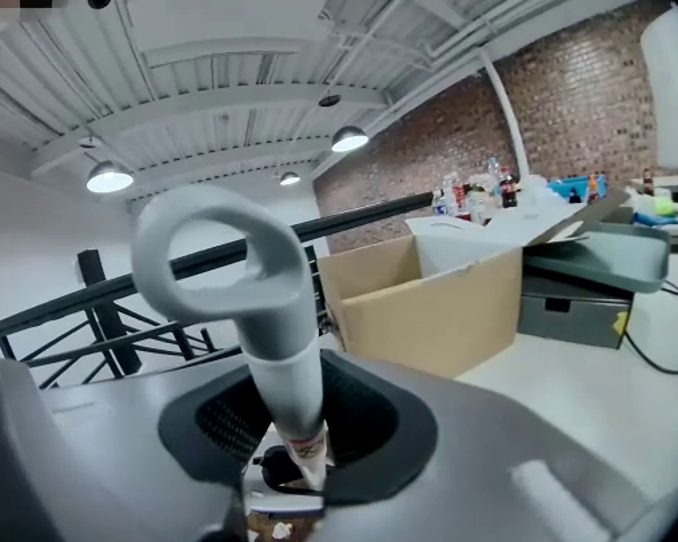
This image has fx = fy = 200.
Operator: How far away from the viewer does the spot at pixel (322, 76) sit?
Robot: about 214.2 centimeters
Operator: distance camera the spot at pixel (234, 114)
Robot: about 234.3 centimeters
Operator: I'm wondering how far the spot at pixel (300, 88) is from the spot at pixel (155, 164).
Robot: about 320.2 centimeters
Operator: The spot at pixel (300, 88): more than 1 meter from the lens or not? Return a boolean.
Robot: true
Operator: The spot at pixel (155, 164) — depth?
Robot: about 264.0 centimeters
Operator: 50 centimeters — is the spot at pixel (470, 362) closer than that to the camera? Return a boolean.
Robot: true
